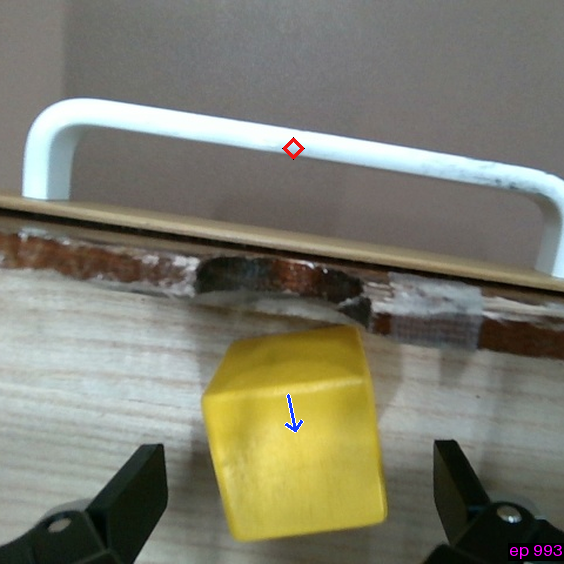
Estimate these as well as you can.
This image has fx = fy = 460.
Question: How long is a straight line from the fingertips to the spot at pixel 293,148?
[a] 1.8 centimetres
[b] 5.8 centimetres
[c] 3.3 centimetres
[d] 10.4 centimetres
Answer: [d] 10.4 centimetres

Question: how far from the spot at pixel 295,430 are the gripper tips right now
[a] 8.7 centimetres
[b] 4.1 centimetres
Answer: [b] 4.1 centimetres

